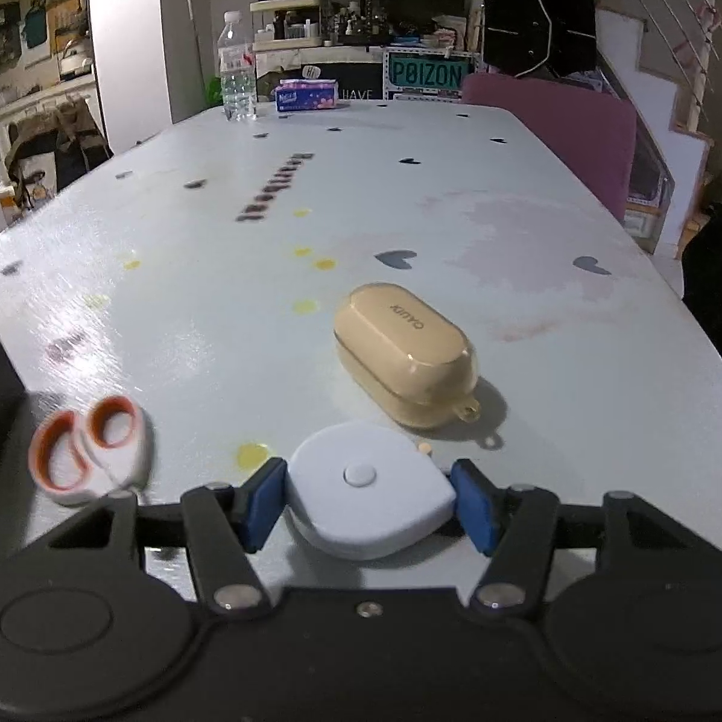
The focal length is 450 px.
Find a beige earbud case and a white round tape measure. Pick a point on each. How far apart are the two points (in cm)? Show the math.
Beige earbud case: at (405, 352), depth ≈ 17.8 cm
White round tape measure: at (370, 499), depth ≈ 12.9 cm
Gap across the image ≈ 4.6 cm
Depth gap = 17.8 - 12.9 = 4.9 cm
Distance = √(gap across the image² + depth gap²) = √(4.6² + 4.9²) = 6.7 cm
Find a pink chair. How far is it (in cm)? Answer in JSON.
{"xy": [563, 131], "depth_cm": 146.6}
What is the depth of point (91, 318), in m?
0.260
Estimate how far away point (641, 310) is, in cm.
27.2
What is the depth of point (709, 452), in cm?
17.8
